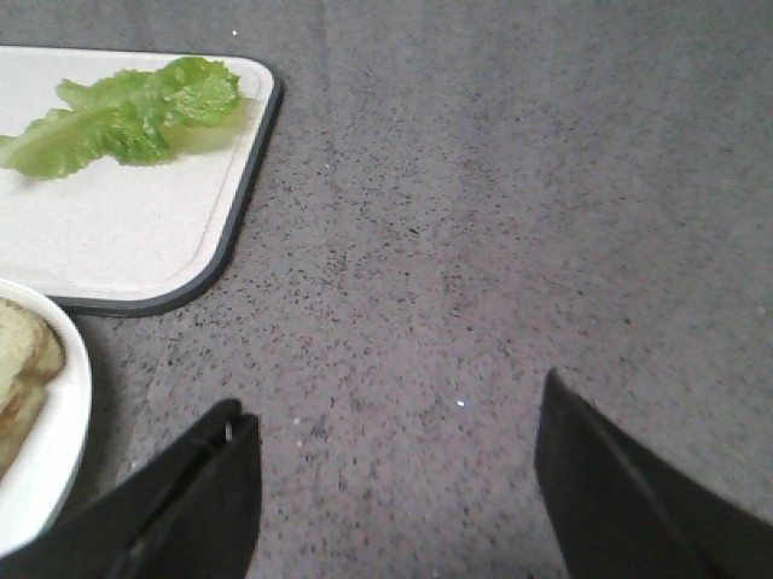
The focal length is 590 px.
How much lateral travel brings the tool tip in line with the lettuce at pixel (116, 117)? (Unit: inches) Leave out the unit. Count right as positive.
-7.0
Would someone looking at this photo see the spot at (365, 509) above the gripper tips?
no
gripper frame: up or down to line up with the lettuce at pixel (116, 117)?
up
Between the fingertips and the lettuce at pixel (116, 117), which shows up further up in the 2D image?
the lettuce at pixel (116, 117)
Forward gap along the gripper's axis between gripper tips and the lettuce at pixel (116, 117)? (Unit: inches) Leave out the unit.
11.9
